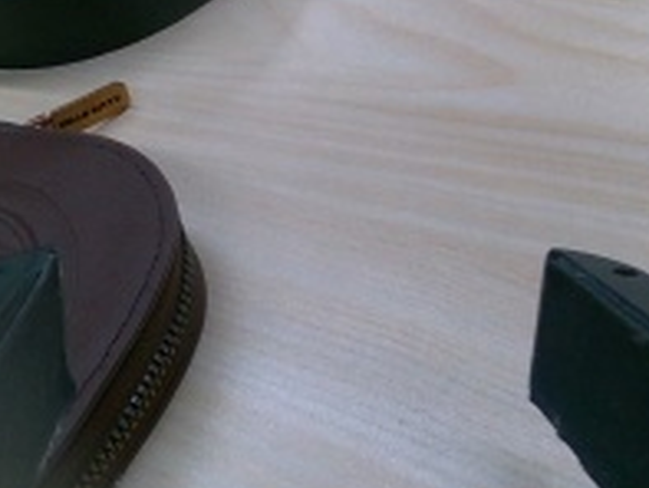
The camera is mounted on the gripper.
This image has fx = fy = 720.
camera-to-surface at (70, 427) distance:
13 centimeters.
estimated 3D distance, the brown zip pouch at (37, 222) to the small tan zip tag at (87, 103):
6 centimeters.
lens-to-small tan zip tag at (87, 103) distance:
20 centimeters.
depth reading for the brown zip pouch at (37, 222):
15 centimeters.
the surface at (634, 51) observed depth:
19 centimeters.
distance from camera to the surface at (245, 456):
15 centimeters.
the surface at (620, 196) depth from viewpoint:
17 centimeters.
the surface at (136, 459) distance from viewpoint:
15 centimeters.
